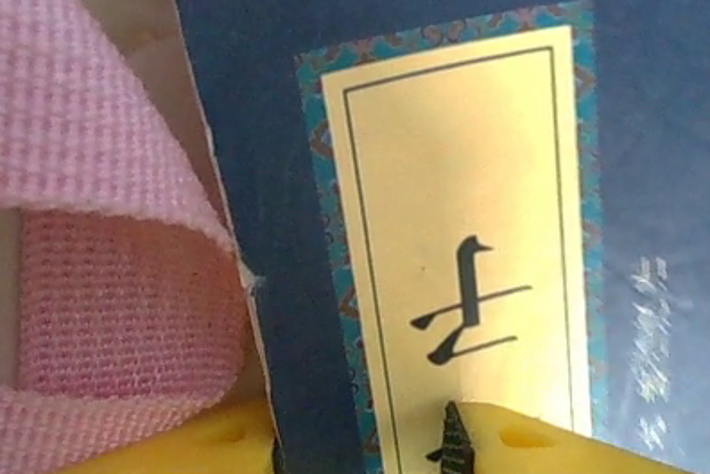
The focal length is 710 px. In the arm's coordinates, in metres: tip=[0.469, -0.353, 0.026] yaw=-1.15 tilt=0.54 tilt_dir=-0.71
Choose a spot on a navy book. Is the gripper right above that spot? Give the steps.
Navy book: at (705, 9)
Where the gripper would land: (378, 434)
Offset right in the picture ≈ 0.050 m
Offset up in the picture ≈ 0.055 m
Picture right, in the arm's axes = (cos(yaw), sin(yaw)) = (cos(-1.15), sin(-1.15)) = (0.408, -0.913)
Picture up, in the arm's axes = (-sin(yaw), cos(yaw)) = (0.913, 0.408)
Move = offset right · picture right + offset up · picture up = 0.050 · (0.408, -0.913) + 0.055 · (0.913, 0.408) = (0.071, -0.023) m
New position = tip + move = (0.469, -0.353) + (0.071, -0.023) = (0.540, -0.376) m
Distance to move = √(0.071² + (-0.023)²) = 0.075 m
Lined up (within 0.02 m)? 0.075 ≥ 0.02, so no
